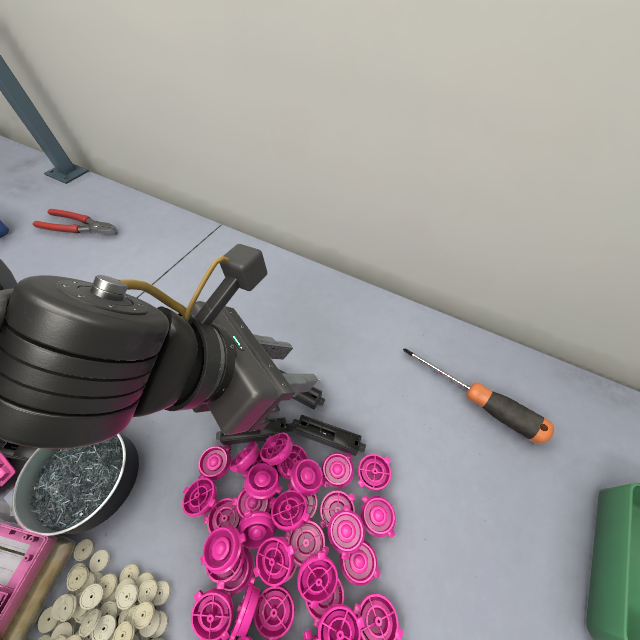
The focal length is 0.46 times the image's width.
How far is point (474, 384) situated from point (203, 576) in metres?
0.384

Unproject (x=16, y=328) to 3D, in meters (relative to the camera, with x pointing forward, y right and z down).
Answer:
(0.138, -0.136, 0.004)

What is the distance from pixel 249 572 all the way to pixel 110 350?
11.30 inches

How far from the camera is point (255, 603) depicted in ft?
0.926

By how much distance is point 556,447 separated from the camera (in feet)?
1.280

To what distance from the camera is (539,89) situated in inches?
11.24

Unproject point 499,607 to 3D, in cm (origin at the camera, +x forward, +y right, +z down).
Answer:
(30.4, 17.7, 28.3)

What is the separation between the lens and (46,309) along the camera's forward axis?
0.447ft

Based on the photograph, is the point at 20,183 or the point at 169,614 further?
the point at 20,183

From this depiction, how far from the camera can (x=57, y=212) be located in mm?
640

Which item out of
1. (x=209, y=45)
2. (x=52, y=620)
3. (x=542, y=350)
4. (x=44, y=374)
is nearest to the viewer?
(x=44, y=374)

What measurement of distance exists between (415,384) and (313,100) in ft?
1.314

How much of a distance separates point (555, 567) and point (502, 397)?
0.176 m

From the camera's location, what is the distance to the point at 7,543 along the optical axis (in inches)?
12.26

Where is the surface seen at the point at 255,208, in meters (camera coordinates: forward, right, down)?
(0.599, -0.125, -0.216)

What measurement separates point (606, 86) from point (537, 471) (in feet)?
1.308

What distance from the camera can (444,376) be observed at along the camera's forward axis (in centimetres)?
44.5

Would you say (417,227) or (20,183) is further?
(20,183)

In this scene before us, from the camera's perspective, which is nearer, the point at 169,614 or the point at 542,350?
the point at 169,614

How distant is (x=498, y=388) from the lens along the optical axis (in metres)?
0.435

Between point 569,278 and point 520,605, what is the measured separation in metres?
0.369

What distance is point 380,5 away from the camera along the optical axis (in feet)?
0.977

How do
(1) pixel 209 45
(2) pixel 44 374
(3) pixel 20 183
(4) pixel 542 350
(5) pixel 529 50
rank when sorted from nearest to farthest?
(2) pixel 44 374, (5) pixel 529 50, (1) pixel 209 45, (4) pixel 542 350, (3) pixel 20 183
